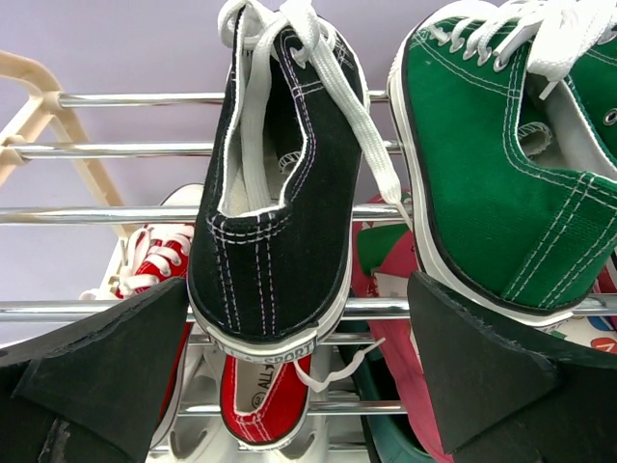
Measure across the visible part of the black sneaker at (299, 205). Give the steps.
Actual span ~ 13.3 cm
Edges: (280, 361), (322, 20)
Apparent span = sqrt((322 - 280)**2 + (361 - 20)**2) = 344 px
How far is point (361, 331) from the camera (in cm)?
33.2
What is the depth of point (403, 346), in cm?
27.5
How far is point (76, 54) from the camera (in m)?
0.277
